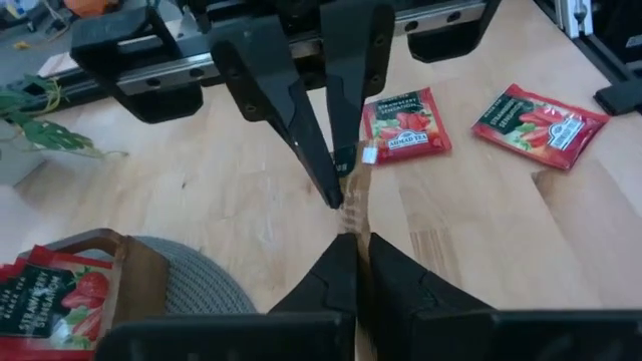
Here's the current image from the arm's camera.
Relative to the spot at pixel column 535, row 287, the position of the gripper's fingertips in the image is higher.
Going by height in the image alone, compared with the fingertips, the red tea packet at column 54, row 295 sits lower.
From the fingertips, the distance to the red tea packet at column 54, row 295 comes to 8.1 in.
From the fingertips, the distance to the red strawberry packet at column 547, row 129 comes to 8.6 in.
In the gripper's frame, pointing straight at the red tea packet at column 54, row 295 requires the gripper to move down.
